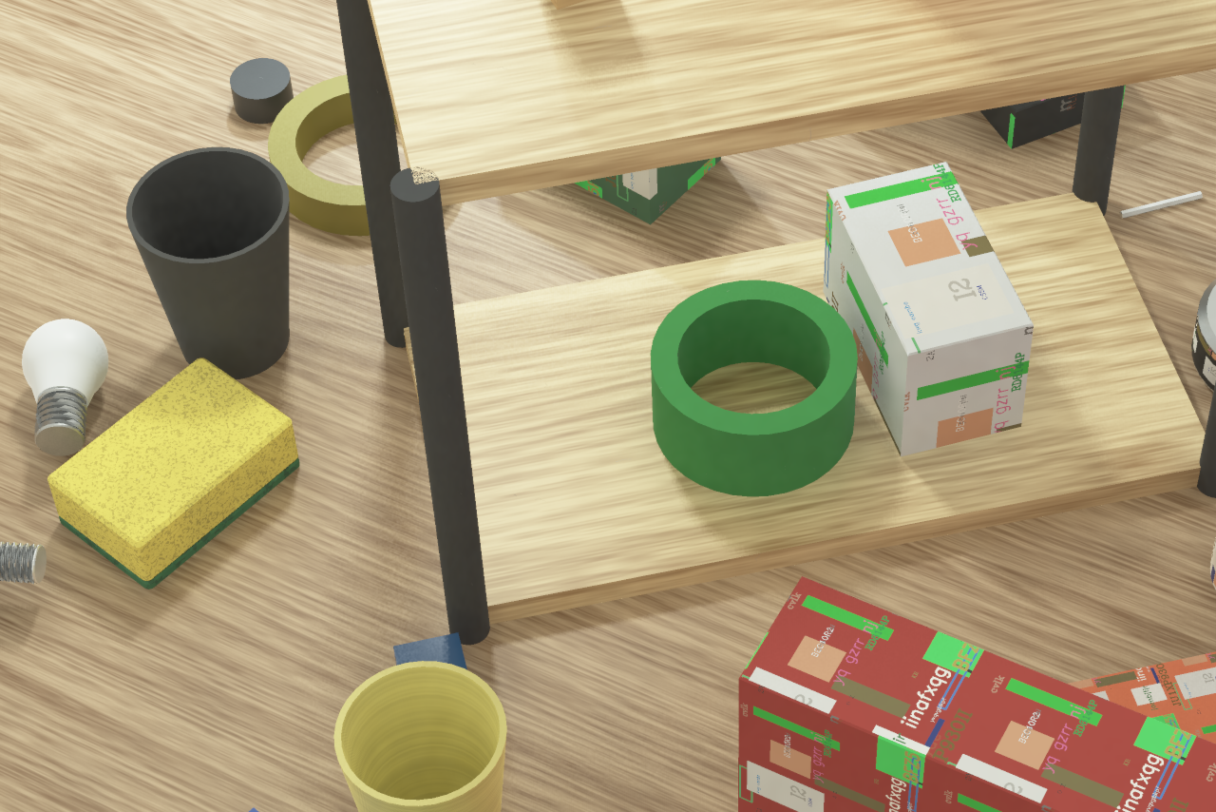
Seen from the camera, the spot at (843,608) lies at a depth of 4 ft.
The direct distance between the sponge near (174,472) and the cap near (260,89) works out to 1 ft.
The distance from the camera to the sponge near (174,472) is 4 ft.
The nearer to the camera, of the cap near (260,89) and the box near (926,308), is the box.
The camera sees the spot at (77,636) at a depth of 4 ft.
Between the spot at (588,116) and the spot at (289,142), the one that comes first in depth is the spot at (588,116).
